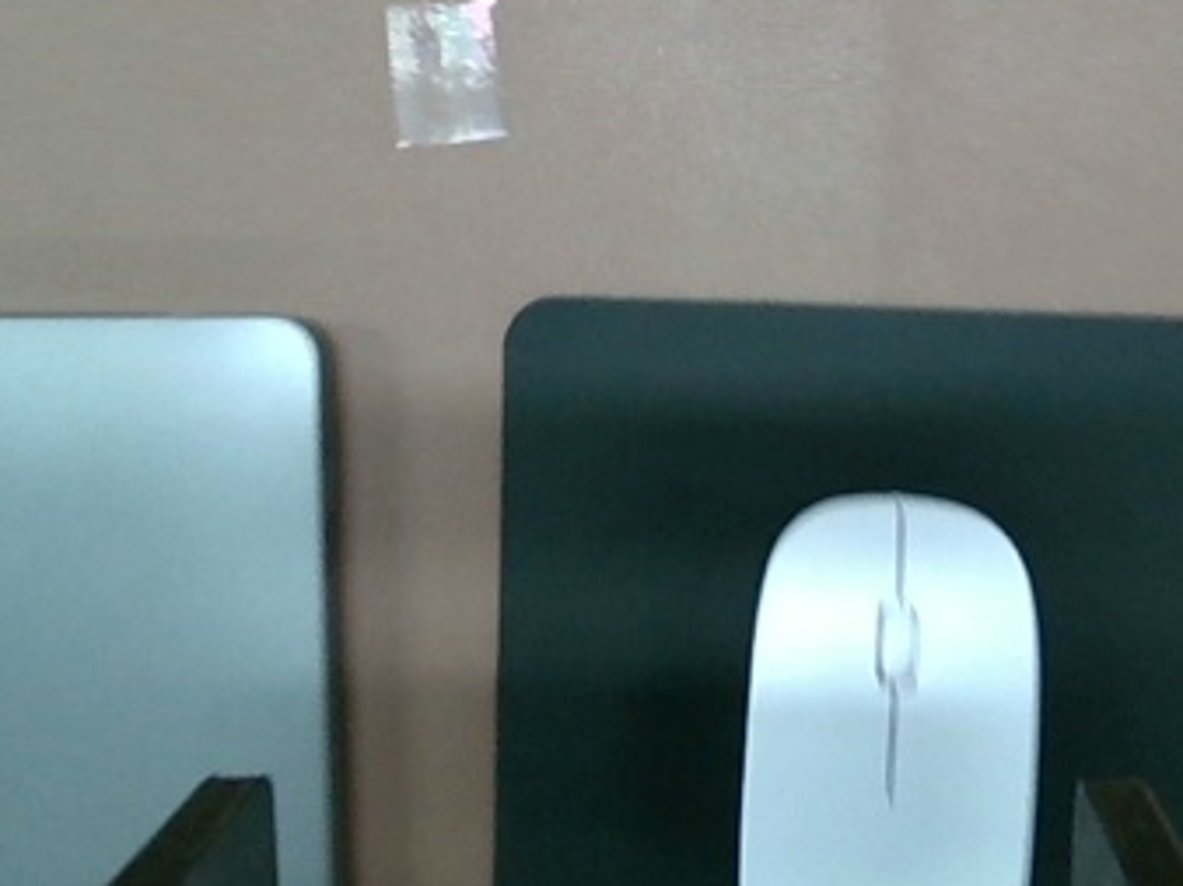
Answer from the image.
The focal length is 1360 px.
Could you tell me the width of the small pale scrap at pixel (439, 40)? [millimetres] 21
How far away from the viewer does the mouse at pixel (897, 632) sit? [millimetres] 271
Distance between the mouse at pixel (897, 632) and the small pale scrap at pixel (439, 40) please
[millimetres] 154
